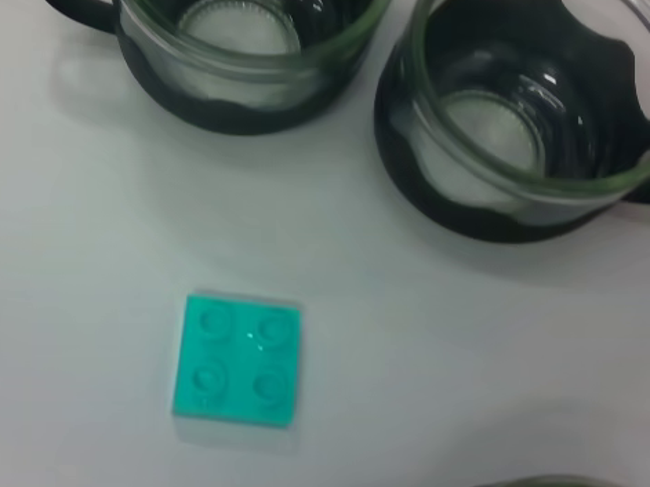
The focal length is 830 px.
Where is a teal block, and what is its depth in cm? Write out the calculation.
Location: (236, 359)
Endpoints: (232, 423), (246, 298)
Size in the image = sqrt((246 - 232)^2 + (423 - 298)^2) = 126 px
Physical size: about 3.4 cm
Depth = focal length * physical size / size in the image = 830 * 3.4 / 126 = 22.4 cm
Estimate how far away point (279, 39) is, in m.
0.264
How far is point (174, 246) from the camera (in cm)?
24.1
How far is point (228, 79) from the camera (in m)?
0.218
